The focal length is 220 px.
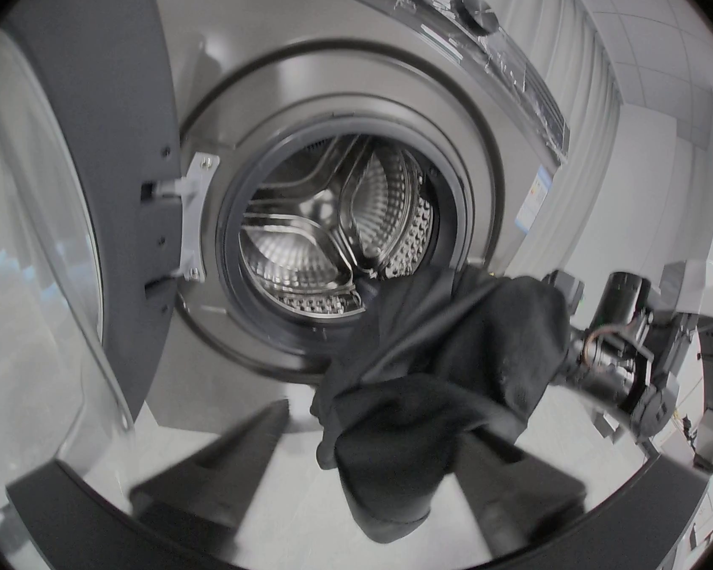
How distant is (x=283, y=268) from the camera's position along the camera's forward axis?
53.5 cm

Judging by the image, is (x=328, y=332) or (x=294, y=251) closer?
(x=328, y=332)

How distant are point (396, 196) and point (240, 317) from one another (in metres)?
0.476

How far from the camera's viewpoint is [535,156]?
0.249 metres

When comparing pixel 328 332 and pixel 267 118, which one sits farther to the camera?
pixel 328 332

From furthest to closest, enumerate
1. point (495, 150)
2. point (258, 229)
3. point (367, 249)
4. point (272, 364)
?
point (367, 249) > point (258, 229) > point (272, 364) > point (495, 150)

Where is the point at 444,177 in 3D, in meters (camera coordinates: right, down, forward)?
(0.104, -0.127, 0.235)

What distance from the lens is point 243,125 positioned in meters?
0.153

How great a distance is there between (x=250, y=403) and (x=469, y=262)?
43.7 centimetres

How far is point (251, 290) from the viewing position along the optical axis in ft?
0.945

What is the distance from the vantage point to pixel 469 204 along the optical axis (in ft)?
0.886

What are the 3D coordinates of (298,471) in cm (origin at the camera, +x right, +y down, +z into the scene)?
(-12.3, 40.4, 37.6)

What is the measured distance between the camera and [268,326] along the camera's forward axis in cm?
27.0

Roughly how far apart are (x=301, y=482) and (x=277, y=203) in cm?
60.9

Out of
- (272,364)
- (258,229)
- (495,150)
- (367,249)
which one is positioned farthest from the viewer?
(367,249)

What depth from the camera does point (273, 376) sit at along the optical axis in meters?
0.311

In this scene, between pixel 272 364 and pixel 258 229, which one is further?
pixel 258 229

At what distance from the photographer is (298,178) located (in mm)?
437

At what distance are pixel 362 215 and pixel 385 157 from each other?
0.157 meters

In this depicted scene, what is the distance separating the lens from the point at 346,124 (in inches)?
6.85

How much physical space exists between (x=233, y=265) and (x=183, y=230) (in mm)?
62

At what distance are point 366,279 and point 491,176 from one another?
16.10 inches

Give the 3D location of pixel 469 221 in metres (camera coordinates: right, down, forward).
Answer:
(0.159, -0.090, 0.285)
